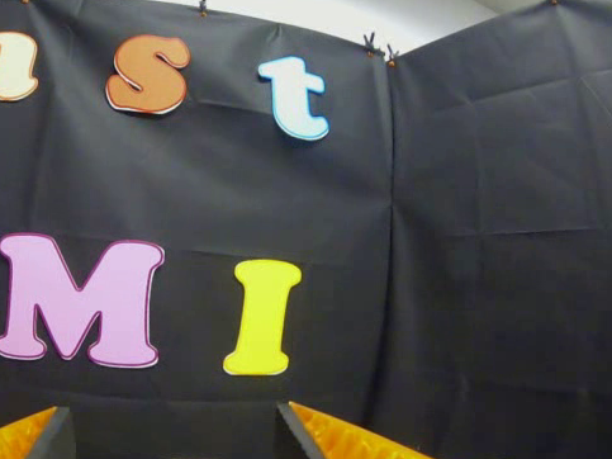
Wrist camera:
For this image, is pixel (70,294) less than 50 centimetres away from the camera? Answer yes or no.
no

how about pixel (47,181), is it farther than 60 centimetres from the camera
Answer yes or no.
yes

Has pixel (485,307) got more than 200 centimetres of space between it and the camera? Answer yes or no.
no

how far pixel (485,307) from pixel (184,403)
about 77.3 centimetres

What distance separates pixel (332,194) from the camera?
about 110.5 centimetres

